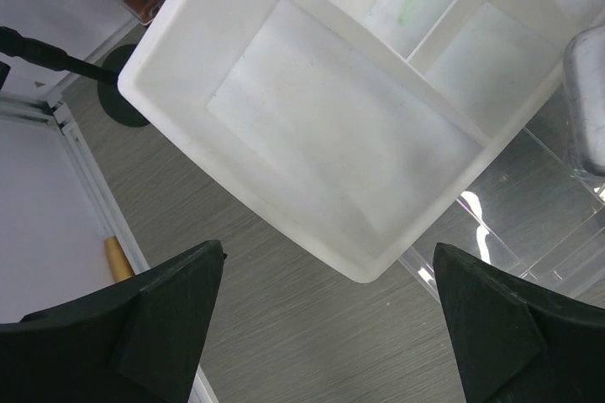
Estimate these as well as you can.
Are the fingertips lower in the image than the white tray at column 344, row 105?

Yes.

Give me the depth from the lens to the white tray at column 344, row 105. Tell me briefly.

Maybe 0.218 m.

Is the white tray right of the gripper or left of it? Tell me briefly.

Right for the white tray.

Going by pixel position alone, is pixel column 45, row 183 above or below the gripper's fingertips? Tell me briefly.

Pixel column 45, row 183 appears above the gripper's fingertips in the shot.

